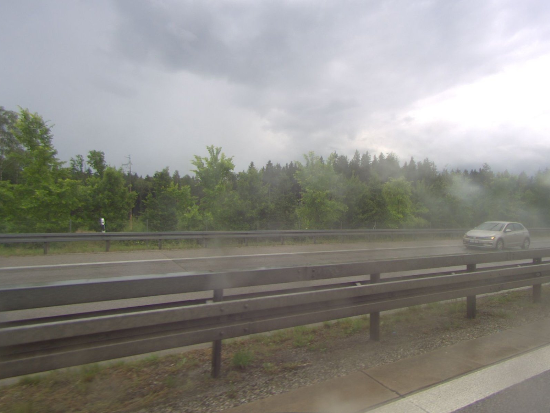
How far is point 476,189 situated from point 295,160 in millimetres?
19029

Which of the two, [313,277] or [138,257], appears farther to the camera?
[138,257]

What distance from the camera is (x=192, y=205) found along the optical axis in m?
18.5

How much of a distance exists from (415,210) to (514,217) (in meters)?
14.5

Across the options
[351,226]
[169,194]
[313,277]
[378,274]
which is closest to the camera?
[313,277]

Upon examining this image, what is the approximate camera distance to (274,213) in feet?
70.3

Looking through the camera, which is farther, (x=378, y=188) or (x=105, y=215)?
(x=378, y=188)

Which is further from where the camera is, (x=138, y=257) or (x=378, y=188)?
(x=378, y=188)

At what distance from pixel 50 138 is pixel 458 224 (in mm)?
29535

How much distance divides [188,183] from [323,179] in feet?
28.2

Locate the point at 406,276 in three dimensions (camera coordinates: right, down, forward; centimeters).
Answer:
(193, 97, 483)

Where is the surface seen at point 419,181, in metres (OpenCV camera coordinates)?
(12.13, -2.05, 27.70)

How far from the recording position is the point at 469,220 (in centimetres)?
3023

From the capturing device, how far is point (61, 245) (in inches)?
590

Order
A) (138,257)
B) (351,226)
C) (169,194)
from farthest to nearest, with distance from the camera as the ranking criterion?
(351,226)
(169,194)
(138,257)

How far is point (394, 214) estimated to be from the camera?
25.2 m

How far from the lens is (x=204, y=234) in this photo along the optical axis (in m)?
15.7

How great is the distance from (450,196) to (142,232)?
84.2 feet

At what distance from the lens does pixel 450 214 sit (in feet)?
97.0

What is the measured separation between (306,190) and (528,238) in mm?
16220

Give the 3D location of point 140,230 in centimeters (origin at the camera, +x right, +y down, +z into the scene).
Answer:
(-561, 95, 1452)

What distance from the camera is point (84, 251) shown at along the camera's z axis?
13.4m

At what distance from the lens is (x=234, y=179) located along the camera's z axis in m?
20.9
